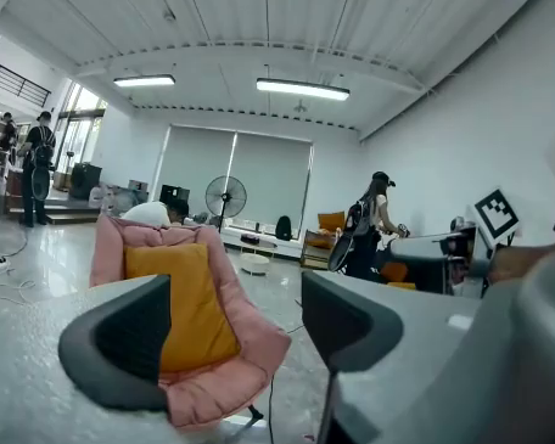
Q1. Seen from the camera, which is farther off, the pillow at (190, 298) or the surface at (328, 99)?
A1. The surface at (328, 99) sits farther back.

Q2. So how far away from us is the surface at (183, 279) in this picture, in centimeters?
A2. The camera is 67.9 cm from the surface at (183, 279).

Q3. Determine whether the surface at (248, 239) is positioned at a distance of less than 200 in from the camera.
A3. yes

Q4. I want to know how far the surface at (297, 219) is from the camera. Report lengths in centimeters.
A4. Approximately 406.4 cm.

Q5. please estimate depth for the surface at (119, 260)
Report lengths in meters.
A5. Approximately 0.583 m.

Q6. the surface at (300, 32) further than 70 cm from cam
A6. yes

